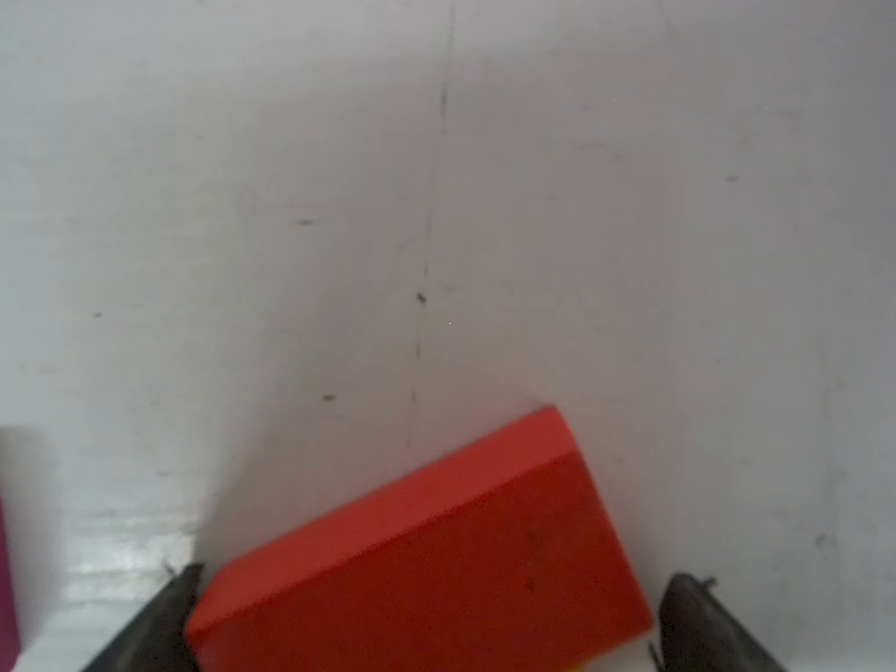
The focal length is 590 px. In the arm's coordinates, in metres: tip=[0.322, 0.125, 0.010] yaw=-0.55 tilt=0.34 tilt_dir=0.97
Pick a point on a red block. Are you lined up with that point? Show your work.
Red block: pixel (459, 586)
Where the gripper would land: (446, 614)
Offset right in the image ≈ 0.001 m
Offset up in the image ≈ 0.012 m
Image right, in the arm's axes = (cos(yaw), sin(yaw)) = (cos(-0.55), sin(-0.55)) = (0.853, -0.523)
Image up, in the arm's axes = (-sin(yaw), cos(yaw)) = (0.523, 0.853)
Move = offset right * image right + offset up * image up = 0.001 * (0.853, -0.523) + 0.012 * (0.523, 0.853) = (0.007, 0.010) m
New position = tip + move = (0.322, 0.125) + (0.007, 0.010) = (0.329, 0.135) m
Length of the move = sqrt(0.007^2 + 0.010^2) = 0.012 m
Lined up (within 0.02 m)? 0.012 < 0.02, so yes
